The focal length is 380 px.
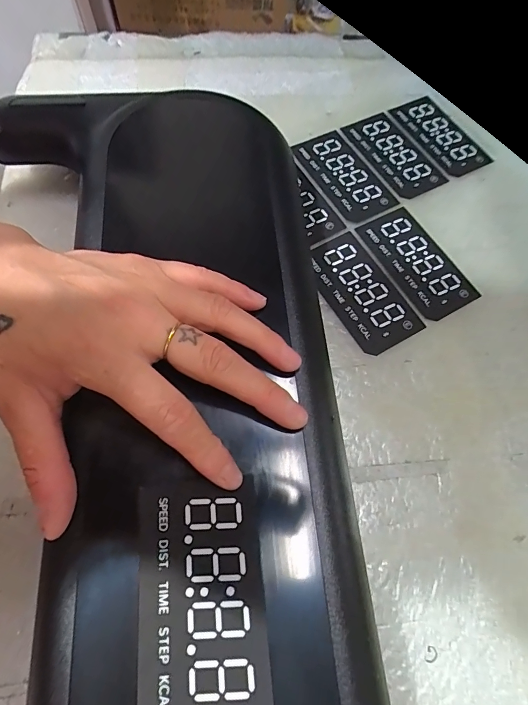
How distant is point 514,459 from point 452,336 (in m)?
0.085

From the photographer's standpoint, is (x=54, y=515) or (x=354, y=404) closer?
(x=54, y=515)

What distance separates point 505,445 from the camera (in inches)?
9.34

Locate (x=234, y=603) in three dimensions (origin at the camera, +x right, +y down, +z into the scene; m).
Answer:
(-0.012, 0.100, 0.153)

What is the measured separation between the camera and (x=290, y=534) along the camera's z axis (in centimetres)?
16.1

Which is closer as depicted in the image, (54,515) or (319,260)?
(54,515)

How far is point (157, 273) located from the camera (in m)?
0.181

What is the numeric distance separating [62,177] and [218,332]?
0.693ft

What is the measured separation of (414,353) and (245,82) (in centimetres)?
29.4

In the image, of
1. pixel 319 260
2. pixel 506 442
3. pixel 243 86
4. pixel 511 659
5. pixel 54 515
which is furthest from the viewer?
pixel 243 86

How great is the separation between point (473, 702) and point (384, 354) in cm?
18.3

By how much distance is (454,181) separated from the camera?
323 millimetres

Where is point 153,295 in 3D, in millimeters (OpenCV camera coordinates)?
(-49, -25, 170)

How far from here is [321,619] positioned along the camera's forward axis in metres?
0.149

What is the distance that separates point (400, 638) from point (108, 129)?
350 millimetres

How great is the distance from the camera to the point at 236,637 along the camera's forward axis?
0.148 m

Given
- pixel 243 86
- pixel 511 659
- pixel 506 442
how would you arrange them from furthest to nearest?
pixel 243 86
pixel 506 442
pixel 511 659

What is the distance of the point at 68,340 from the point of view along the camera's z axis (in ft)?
0.489

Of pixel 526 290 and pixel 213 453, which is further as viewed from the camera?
pixel 526 290

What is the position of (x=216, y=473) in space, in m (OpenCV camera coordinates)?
(-0.020, 0.051, 0.160)

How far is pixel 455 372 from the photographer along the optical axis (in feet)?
0.834

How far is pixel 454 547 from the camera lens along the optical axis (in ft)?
0.692

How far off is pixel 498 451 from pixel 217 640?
0.191 m
